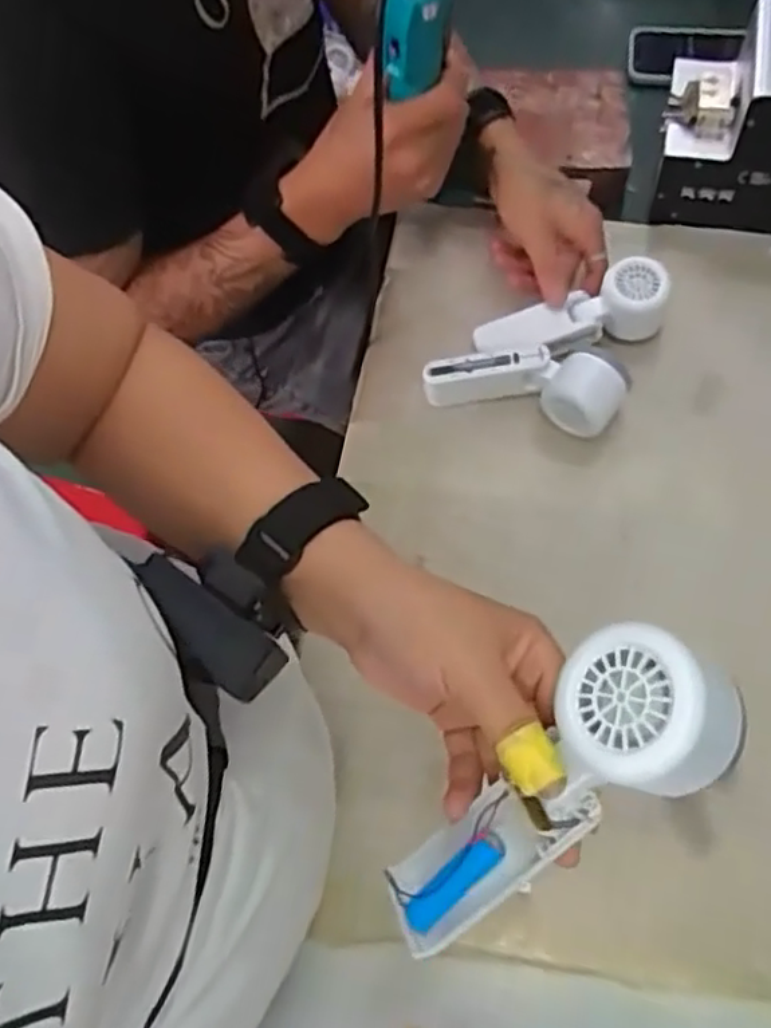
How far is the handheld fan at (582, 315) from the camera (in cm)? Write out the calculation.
Edges: (478, 352), (663, 265)
Physical size ~ 17.5 cm
Size in the image = sqrt((663 - 478)**2 + (352 - 265)**2) = 204 px
Focal length ~ 810 px
Distance = focal length * physical size / size in the image = 810 * 17.5 / 204 = 69.5 cm
